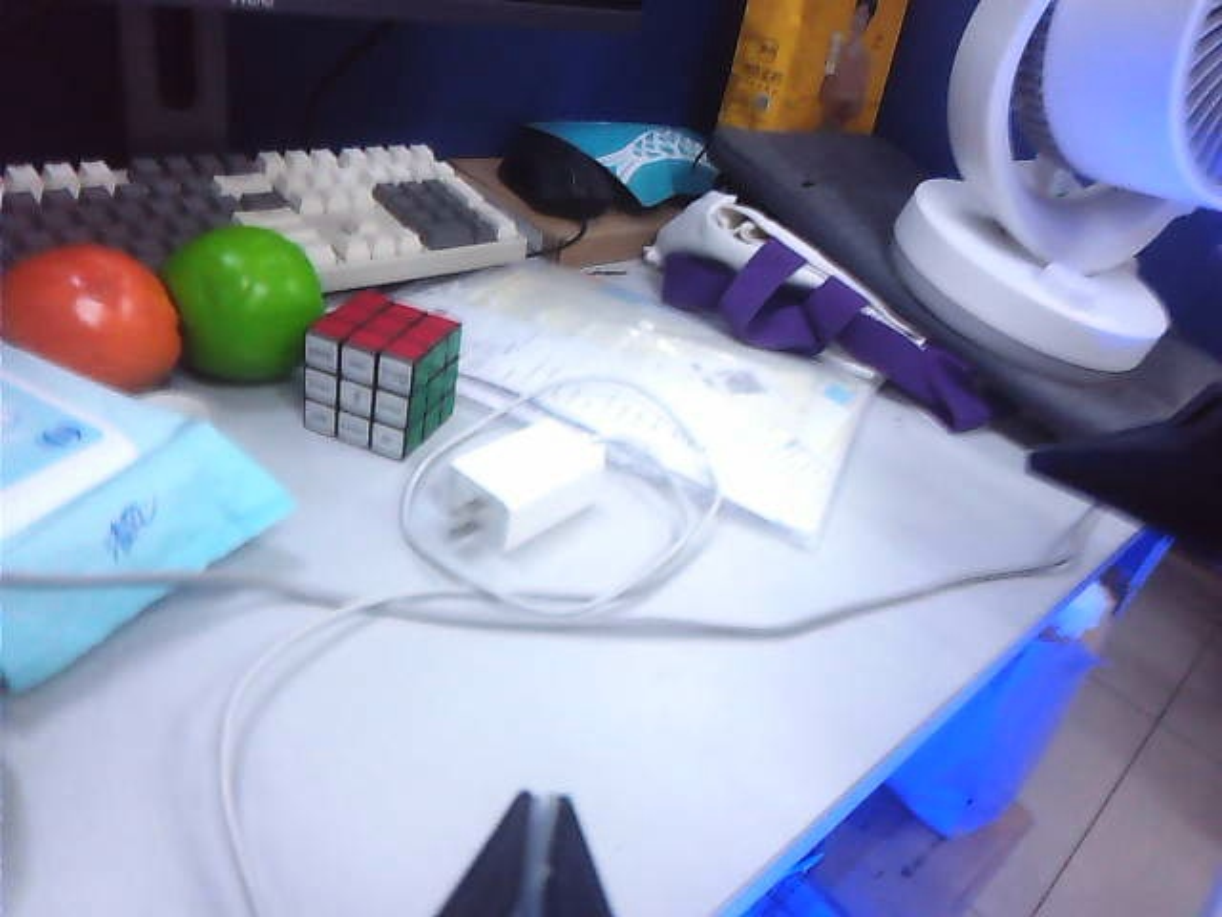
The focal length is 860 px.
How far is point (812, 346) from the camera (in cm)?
62.4
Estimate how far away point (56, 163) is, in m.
0.55
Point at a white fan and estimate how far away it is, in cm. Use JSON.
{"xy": [1016, 253], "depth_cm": 61.2}
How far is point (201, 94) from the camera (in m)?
0.56
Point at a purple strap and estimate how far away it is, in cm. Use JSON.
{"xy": [774, 316], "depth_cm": 63.0}
